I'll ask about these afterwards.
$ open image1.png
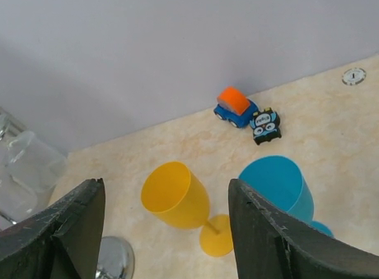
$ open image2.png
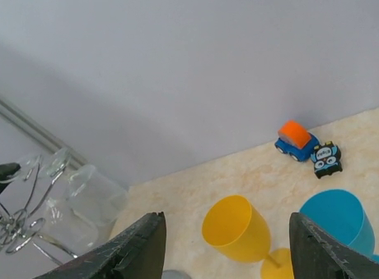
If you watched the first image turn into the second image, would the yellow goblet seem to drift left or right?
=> right
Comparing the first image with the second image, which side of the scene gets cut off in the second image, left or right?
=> right
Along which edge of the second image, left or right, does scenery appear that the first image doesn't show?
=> left
